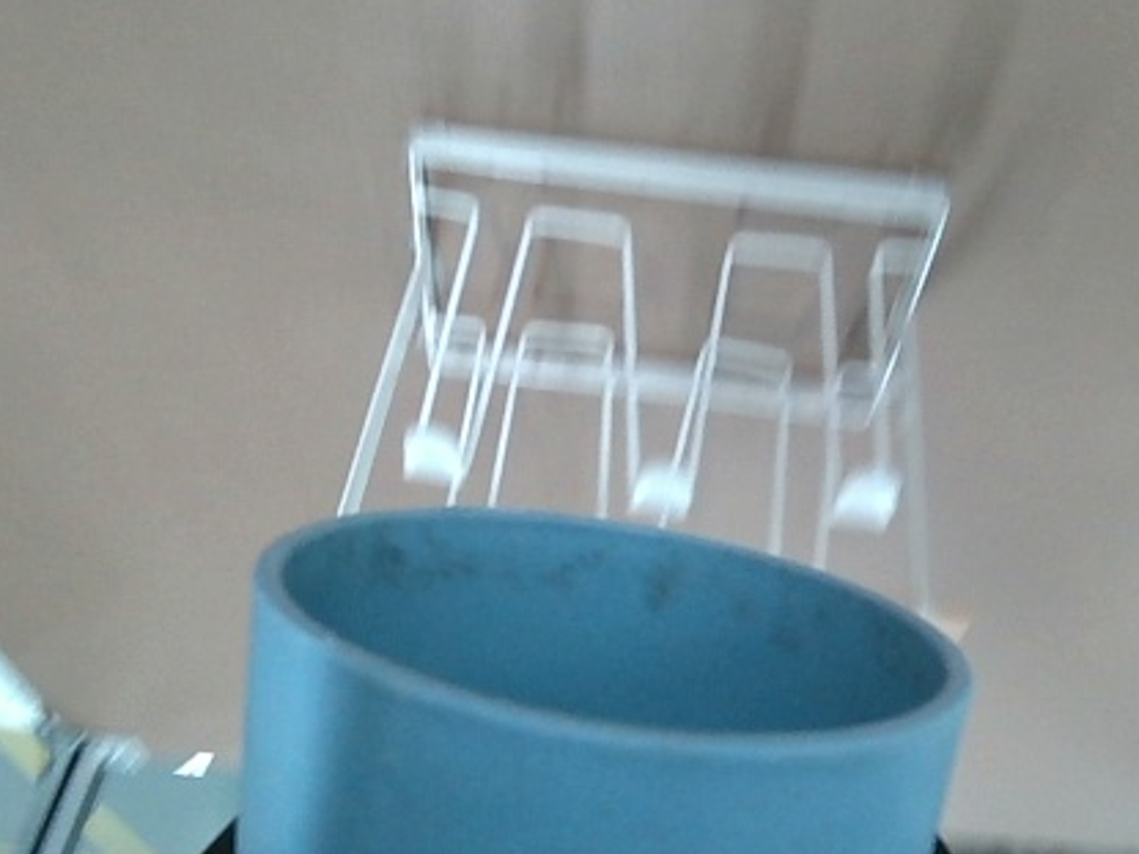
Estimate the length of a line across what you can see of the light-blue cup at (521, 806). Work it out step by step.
Physical span ≈ 7.0 cm
Edges: (243, 799), (937, 817)
Span in the image = √((937 − 243)² + (817 − 799)²) = 694 px
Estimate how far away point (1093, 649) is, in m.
0.728
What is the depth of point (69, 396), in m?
0.605
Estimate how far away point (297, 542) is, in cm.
11.9
